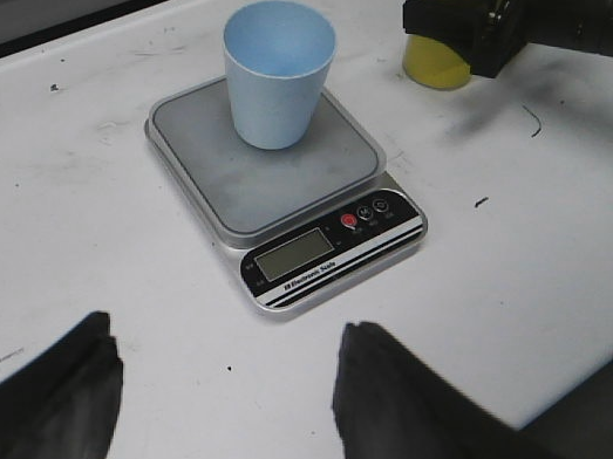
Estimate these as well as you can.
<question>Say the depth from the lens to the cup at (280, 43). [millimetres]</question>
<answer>413 millimetres</answer>
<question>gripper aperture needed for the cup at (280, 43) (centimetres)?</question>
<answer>6.5 centimetres</answer>
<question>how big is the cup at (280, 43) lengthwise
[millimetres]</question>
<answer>101 millimetres</answer>
